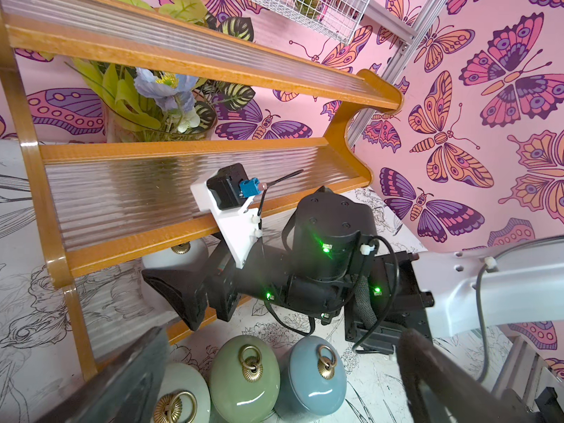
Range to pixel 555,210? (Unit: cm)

52.5 centimetres.

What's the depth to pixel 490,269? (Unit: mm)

205 millimetres.

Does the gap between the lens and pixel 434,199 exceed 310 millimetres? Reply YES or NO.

YES.

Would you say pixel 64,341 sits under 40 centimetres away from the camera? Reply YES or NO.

YES.

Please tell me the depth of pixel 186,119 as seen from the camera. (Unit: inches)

13.8 inches.

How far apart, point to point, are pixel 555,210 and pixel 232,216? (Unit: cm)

72.8 centimetres.

